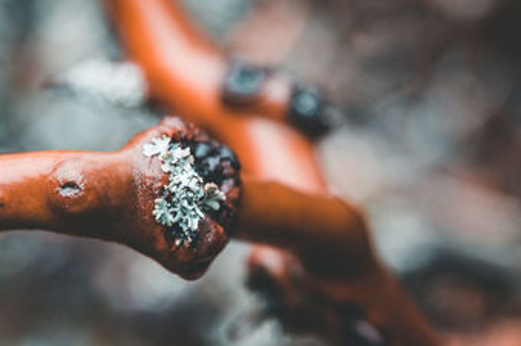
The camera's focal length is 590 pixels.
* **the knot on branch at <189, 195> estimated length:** 2.5 cm.
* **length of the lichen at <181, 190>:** 1.7 cm.
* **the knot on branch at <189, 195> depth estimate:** 9.3 cm.
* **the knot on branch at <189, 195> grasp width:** 1.6 cm.
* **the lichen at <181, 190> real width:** 1.0 cm.
